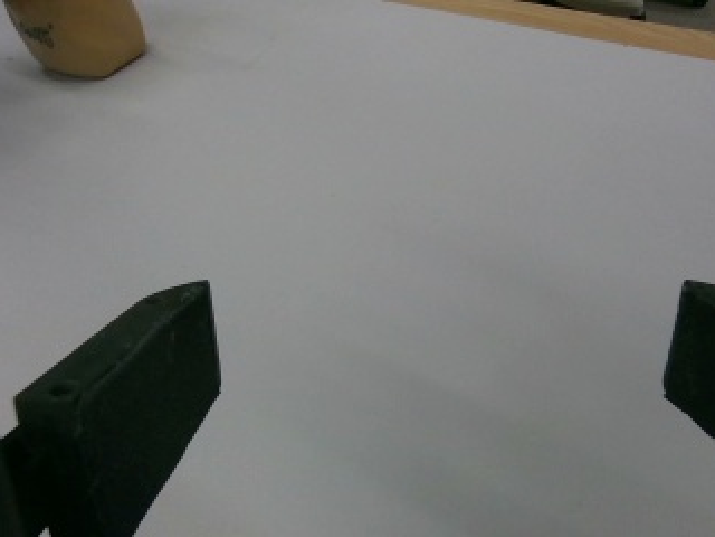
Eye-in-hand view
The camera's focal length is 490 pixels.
Guess how far the surface at (604, 354) is from the lens. In inches, please. Number only.
=> 7.0
How far does the surface at (418, 74) lie from the point of view of this shot, in inches? Number only.
=> 12.9
From this vantage point, how far off is the surface at (68, 177), in inches? Number only.
=> 11.4
Need depth of the surface at (246, 133) from the camera. In inches, please. Number only.
=> 11.9
how far away is the surface at (289, 193) from the surface at (246, 133)
In inches, please. Number only.
=> 2.7
Straight-line distance, the surface at (418, 74) to the surface at (678, 218), in inches? Number only.
=> 7.4
Depth to the surface at (289, 193), please. In inches, please. Number only.
=> 10.2
